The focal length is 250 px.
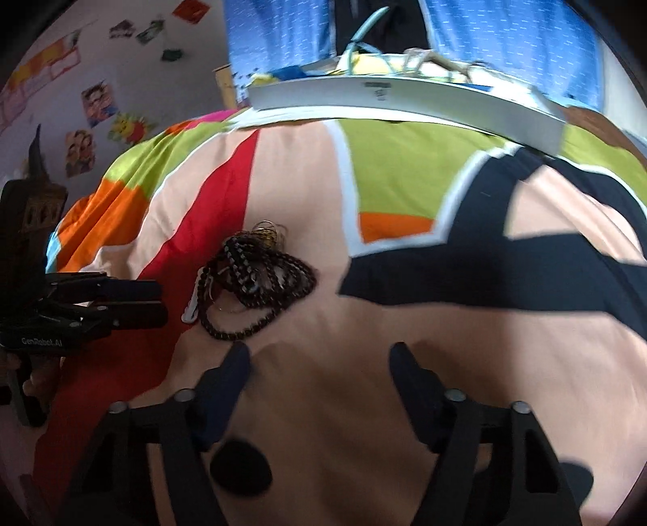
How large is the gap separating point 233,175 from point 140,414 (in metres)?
0.23

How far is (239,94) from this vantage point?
0.99 metres

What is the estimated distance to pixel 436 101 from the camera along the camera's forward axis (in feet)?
0.47

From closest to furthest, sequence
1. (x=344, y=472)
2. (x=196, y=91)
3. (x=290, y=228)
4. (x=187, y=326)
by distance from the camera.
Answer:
(x=344, y=472)
(x=187, y=326)
(x=290, y=228)
(x=196, y=91)

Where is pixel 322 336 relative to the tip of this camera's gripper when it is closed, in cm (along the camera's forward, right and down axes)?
(0.8, 0.1, -0.6)

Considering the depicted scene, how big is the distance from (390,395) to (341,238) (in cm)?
10.6

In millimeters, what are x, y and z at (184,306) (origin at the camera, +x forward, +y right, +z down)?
(176, -107, 19)

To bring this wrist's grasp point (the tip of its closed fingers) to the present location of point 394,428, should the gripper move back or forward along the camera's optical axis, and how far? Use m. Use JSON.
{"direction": "back", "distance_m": 0.026}

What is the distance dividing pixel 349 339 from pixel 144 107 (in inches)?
93.13

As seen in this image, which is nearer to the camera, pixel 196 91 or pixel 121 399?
pixel 121 399

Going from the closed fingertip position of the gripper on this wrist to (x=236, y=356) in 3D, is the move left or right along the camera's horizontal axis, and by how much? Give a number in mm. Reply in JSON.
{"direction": "left", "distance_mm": 37}

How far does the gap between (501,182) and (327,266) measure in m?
0.13

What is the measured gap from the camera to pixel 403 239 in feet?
0.47

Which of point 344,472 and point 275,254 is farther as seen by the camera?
point 275,254

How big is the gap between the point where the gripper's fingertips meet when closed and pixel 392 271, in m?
0.06

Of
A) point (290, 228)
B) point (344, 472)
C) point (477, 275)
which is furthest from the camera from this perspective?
point (290, 228)

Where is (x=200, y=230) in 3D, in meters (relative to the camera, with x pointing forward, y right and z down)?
(0.220, -0.116, -0.050)

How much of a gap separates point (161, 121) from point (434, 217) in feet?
7.77

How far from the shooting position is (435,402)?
0.07 metres

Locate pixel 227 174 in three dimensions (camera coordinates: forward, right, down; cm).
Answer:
(23.1, -9.6, -11.3)

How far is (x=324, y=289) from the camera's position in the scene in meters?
0.16

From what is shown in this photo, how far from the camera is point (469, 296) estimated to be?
0.12 meters

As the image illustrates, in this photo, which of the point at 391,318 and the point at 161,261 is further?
the point at 161,261

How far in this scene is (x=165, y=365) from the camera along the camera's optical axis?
13.8 cm

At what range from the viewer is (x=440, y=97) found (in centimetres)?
13.6

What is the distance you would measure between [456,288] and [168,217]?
0.920 ft

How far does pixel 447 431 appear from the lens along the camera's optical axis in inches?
2.43
